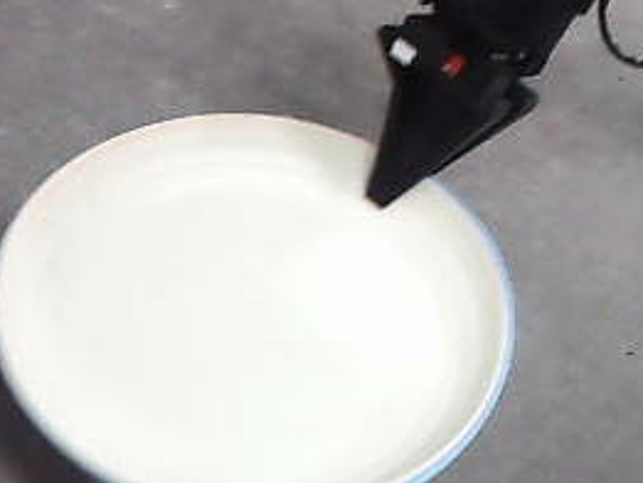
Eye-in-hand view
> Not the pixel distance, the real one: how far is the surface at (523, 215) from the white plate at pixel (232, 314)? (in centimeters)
Looks like 20.9cm.
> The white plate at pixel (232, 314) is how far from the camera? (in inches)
20.6in from the camera.
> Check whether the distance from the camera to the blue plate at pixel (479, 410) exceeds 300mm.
Yes
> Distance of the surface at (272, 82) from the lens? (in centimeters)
It's 72.2cm away.
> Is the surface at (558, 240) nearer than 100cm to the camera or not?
Yes
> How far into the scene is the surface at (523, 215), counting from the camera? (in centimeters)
Roughly 64.9cm.
